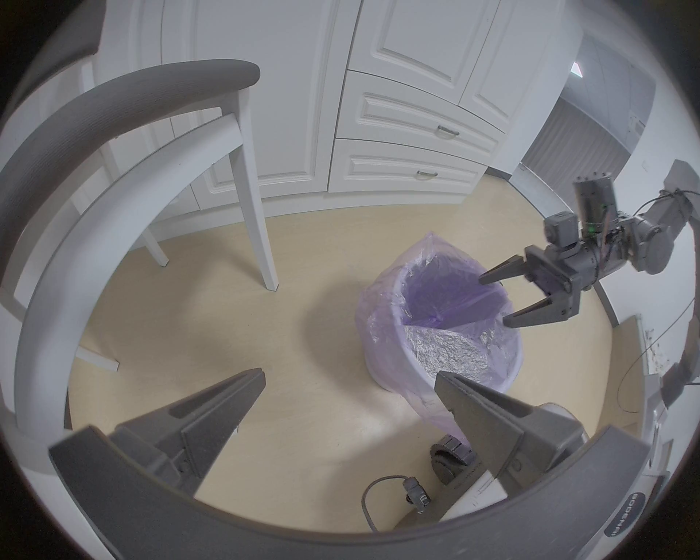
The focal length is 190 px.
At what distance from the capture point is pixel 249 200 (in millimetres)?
244

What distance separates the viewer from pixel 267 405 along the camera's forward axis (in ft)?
1.049

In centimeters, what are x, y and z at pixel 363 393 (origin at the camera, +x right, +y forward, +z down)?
(2.9, 36.9, 24.1)

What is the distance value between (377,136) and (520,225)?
4.261 feet

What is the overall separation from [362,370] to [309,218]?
509 mm

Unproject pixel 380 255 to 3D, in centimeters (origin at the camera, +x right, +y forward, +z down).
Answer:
(9.7, 59.9, -8.0)

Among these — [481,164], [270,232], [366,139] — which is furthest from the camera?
[481,164]

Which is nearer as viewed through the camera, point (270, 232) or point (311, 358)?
point (311, 358)

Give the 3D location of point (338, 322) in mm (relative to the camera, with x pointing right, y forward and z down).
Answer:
(-26, 453, 100)

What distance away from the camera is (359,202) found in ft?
2.286

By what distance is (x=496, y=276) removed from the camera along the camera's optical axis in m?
0.237

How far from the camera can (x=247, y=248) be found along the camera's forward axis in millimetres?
519

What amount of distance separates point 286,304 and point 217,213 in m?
0.375

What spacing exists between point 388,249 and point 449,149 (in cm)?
47.3

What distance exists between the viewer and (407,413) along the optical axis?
1.163 ft

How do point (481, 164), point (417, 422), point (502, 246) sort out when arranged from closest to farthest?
point (417, 422) < point (481, 164) < point (502, 246)

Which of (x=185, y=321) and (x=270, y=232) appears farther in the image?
(x=270, y=232)

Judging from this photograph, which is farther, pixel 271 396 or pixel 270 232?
pixel 270 232

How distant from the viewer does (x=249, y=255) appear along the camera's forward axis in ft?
1.670

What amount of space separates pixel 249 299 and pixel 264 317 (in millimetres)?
63

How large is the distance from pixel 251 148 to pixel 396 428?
552mm

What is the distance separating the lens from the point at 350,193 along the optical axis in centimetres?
64.4

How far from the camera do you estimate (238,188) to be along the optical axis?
0.741 feet
